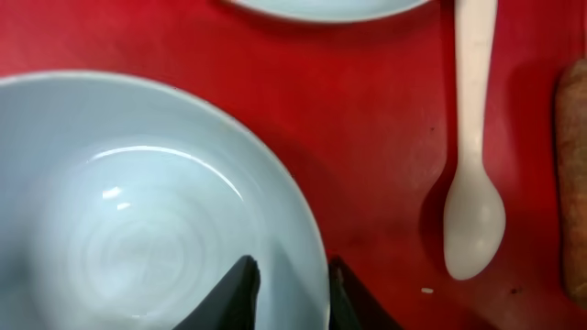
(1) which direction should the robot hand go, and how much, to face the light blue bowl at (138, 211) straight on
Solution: 58 mm left, 7 mm up
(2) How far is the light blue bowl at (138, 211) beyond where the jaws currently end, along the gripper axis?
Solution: 22 mm
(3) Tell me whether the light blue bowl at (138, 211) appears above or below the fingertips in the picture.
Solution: above
